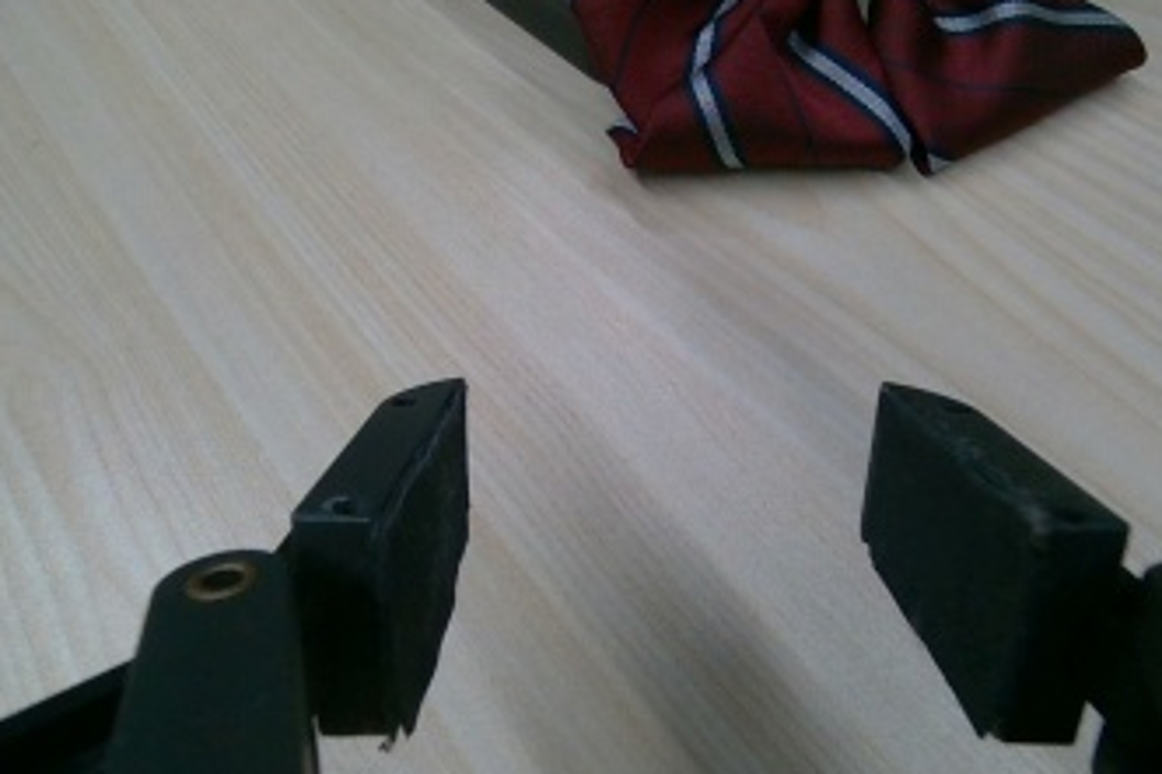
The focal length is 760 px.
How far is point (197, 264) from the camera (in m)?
0.187
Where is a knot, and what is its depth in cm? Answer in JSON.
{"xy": [757, 78], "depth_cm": 17.3}
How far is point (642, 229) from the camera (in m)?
0.185
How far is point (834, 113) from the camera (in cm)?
17.8
